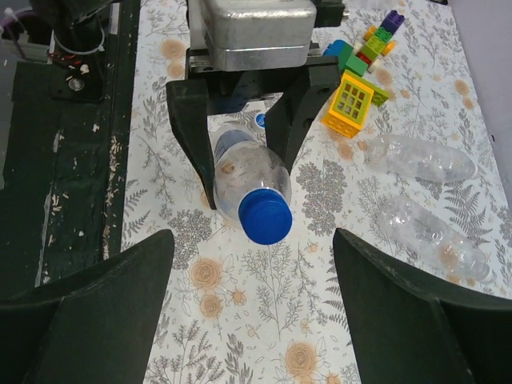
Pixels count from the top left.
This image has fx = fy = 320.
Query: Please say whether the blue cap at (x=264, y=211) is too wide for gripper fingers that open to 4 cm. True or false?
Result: false
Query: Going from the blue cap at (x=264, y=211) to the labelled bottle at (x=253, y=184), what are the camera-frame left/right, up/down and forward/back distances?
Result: 1 cm left; 2 cm up; 3 cm forward
